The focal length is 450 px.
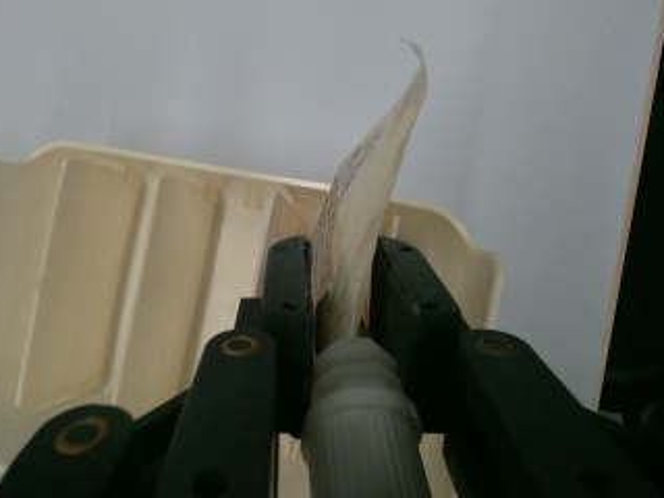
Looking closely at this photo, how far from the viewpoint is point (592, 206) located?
0.240 meters

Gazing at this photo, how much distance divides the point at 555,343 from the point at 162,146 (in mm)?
244

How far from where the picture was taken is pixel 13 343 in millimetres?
224

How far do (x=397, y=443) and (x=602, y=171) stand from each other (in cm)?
22.3

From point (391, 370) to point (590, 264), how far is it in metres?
0.195

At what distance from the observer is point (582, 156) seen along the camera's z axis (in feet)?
0.790

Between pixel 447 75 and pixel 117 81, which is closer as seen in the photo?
pixel 447 75

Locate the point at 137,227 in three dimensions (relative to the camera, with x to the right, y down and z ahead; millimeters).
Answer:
(-117, -13, 263)

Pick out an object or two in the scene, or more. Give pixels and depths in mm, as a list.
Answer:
- flat pouch (366, 187): 103 mm

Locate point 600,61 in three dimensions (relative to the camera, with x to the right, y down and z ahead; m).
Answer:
(0.137, -0.096, 0.241)

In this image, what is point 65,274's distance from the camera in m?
0.217

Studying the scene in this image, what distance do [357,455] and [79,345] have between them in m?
0.223

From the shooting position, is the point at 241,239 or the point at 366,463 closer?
the point at 366,463

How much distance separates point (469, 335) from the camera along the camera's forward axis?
0.259 feet

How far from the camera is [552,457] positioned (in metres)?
0.053

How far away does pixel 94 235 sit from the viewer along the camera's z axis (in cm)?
23.2

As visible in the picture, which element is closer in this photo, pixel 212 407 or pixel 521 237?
pixel 212 407

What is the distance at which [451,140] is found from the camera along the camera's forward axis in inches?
9.78
